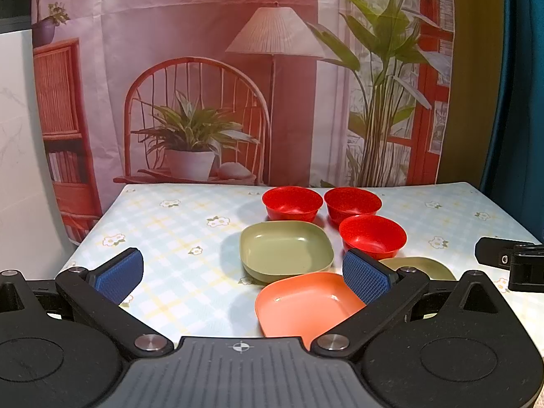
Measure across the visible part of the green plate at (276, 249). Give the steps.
True size ≈ 14.7 cm
Edges: (241, 258), (328, 238)
Size in pixels = √((328 - 241)² + (258 - 238)²) = 89 px
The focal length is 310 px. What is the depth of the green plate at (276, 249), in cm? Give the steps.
Depth = focal length · true size / size in pixels = 310 · 14.7 / 89 = 51.2 cm
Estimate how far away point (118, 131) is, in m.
0.830
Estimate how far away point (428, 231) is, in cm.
53.4
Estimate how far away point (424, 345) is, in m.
0.051
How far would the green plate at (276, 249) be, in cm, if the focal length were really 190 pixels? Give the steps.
Depth = focal length · true size / size in pixels = 190 · 14.7 / 89 = 31.4 cm
